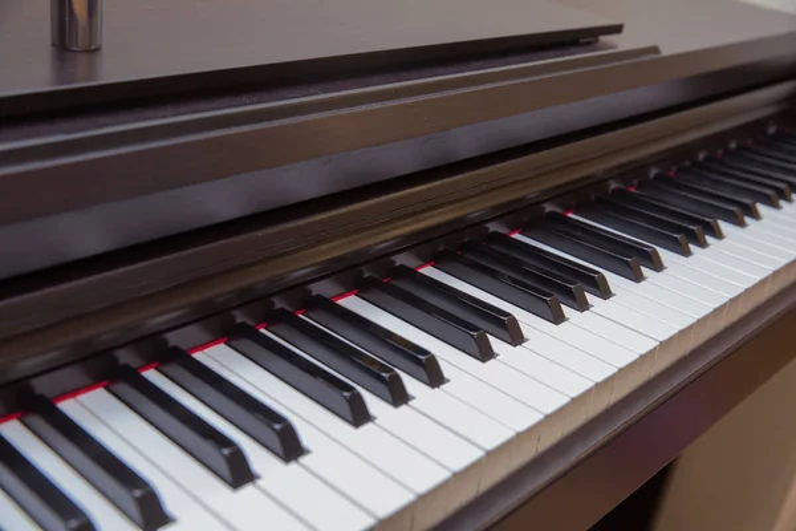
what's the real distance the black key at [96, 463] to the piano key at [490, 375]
Roughly 8.5 in in a straight line.
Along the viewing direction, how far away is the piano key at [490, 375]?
Roughly 29.0 in.
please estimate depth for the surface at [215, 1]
The depth is 35.6 in.
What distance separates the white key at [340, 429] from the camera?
Approximately 26.4 in.
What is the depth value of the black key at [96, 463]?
It's 24.1 in away.
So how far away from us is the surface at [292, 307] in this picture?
The camera is 30.1 in from the surface at [292, 307].
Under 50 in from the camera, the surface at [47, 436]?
yes
